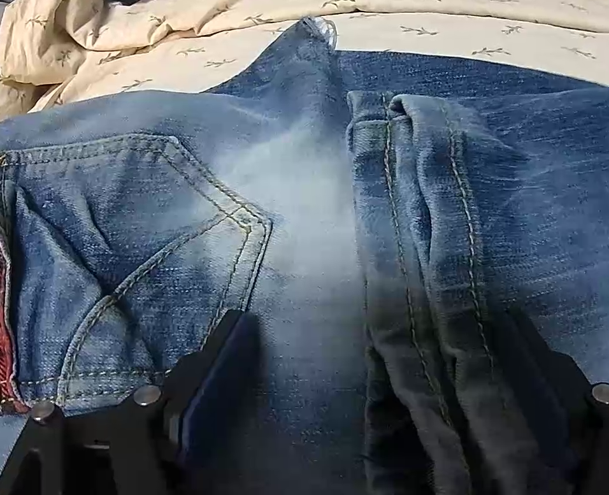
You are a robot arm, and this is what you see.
distance camera the spot at (477, 19)
In centimetres, please. Format: JSON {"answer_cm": 23.9}
distance camera the folded jeans at (596, 222)
In centimetres, please. Format: JSON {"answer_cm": 11.3}
distance camera the cream sheet at (501, 37)
In centimetres, please. Format: JSON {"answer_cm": 21.9}
distance camera the back pocket at (118, 222)
In centimetres, please. Format: JSON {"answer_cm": 13.4}
distance camera the spot at (302, 76)
In centimetres, please. Format: JSON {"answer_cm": 17.7}
distance camera the dark rolled hem at (425, 349)
In centimetres, please. Format: JSON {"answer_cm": 10.5}
Compared to the spot at (384, 53), how much farther from the lens is the spot at (264, 30) in centimetres? Format: JSON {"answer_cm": 9.7}
Please report the distance between the lens and the spot at (406, 193). In centimetres, please. Format: JSON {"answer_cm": 12.8}
